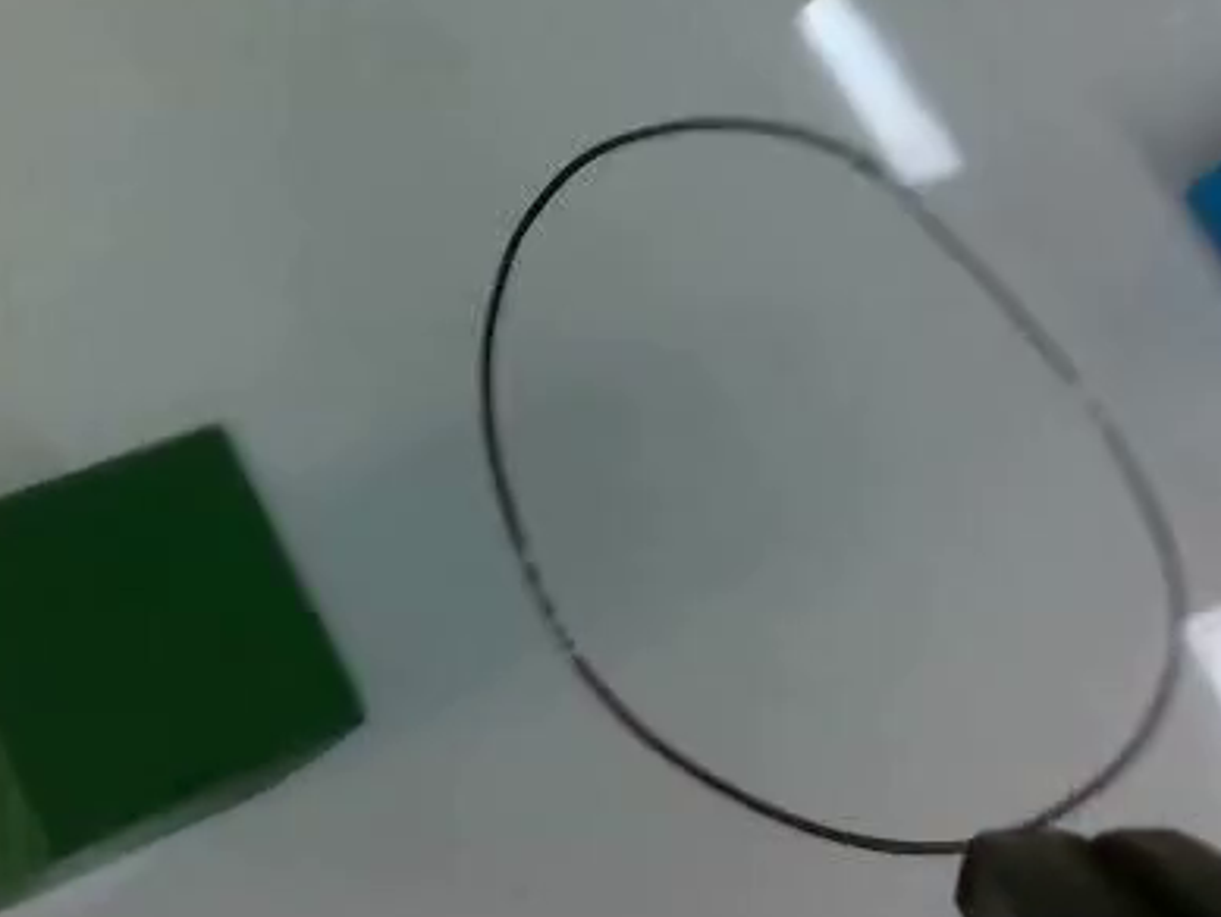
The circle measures 6.0 inches across.
